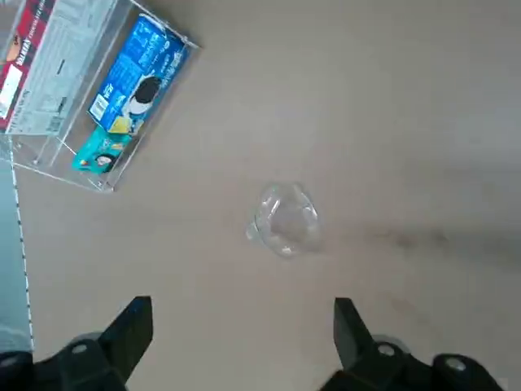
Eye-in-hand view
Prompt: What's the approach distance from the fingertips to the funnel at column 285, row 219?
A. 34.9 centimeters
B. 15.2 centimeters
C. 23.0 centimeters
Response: A

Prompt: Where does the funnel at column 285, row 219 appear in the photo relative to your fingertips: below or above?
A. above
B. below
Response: A

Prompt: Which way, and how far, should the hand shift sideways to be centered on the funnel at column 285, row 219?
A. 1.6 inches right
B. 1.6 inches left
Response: A

